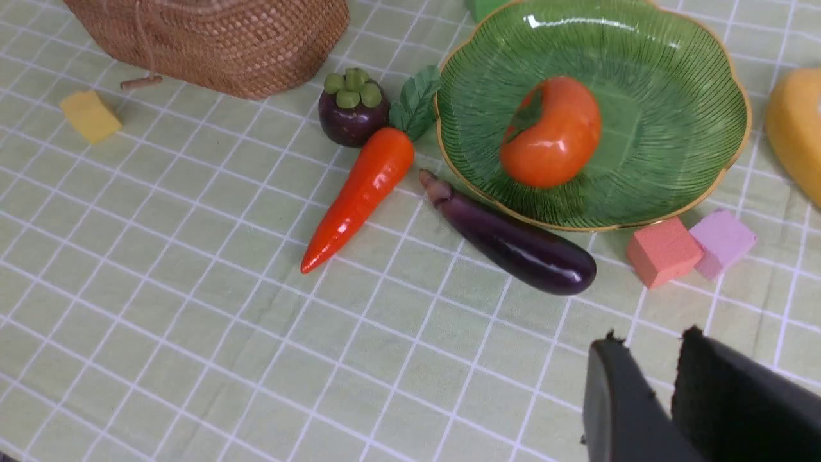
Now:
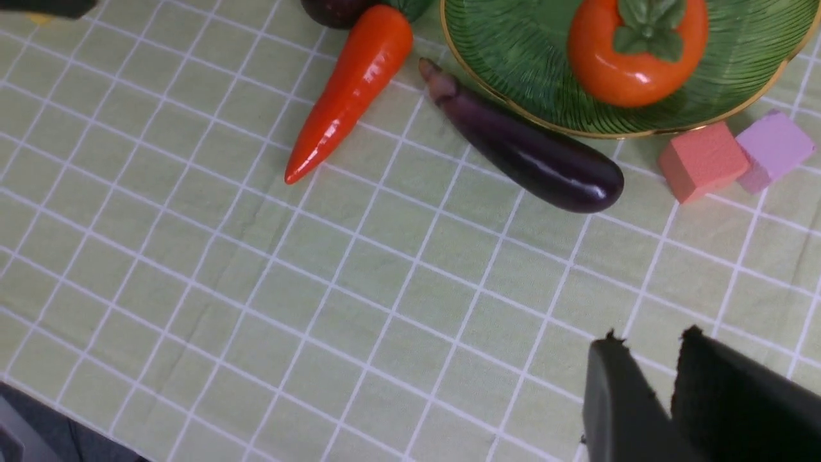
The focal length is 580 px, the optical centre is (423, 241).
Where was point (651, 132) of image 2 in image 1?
[616, 226]
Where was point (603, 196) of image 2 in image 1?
[579, 279]
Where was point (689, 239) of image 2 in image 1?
[659, 320]
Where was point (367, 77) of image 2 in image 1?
[375, 183]
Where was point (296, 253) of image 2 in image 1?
[307, 336]
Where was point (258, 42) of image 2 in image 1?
[282, 158]
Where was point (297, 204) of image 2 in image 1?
[310, 292]
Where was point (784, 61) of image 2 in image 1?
[722, 170]
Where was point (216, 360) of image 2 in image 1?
[228, 437]
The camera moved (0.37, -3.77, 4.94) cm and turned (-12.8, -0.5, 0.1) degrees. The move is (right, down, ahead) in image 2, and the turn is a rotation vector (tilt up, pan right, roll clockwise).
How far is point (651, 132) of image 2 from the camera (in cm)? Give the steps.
Same point in image 1: (616, 226)
Lens distortion: small
With the camera's turn undone = (616, 226) rotated by (12.8, 0.5, -0.1) degrees = (628, 93)
Disparity in y = 93 − 132 = -39 px
Pixels from centre = 93 − 241 = -148 px
Depth = (focal length × move down − pixels from centre × move ahead) ÷ disparity = (580 × (-3.77) − (-148) × 4.94) ÷ (-39) = (-2186.6 − (-731.12)) ÷ (-39) = -1455.48 ÷ (-39) = 37.3 cm
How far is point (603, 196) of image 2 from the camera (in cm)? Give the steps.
Same point in image 1: (579, 279)
Lens distortion: small
With the camera's turn undone = (579, 279) rotated by (12.8, 0.5, -0.1) degrees = (586, 148)
Disparity in y = 148 − 196 = -48 px
Pixels from centre = 148 − 241 = -93 px
Depth = (focal length × move down − pixels from centre × move ahead) ÷ disparity = (580 × (-3.77) − (-93) × 4.94) ÷ (-48) = (-2186.6 − (-459.42)) ÷ (-48) = -1727.18 ÷ (-48) = 36.0 cm
